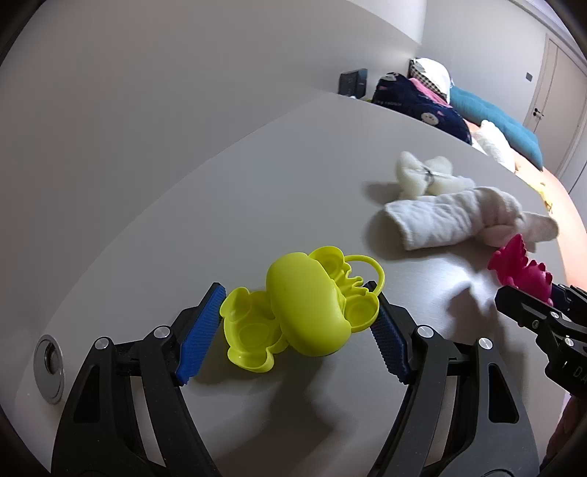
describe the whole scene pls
A black gripper reaches in from the bottom of the frame, with a shiny yellow-green rounded object between its fingers over a smooth grey table. To the right are some white lumpy objects and a magenta piece near another black mechanical part. Dark and patterned fabric, a blue roll-shaped item and a pale door are visible in the background at the upper right.
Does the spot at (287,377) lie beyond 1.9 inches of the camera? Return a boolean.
true
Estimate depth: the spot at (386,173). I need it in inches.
roughly 8.6 inches
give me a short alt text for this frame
Robot gripper around yellow-green plastic piece
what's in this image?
A wrist-camera view of a black gripper with blue inner pads around a glossy yellow-green plastic piece on a grey tabletop, with white and magenta pieces further off.
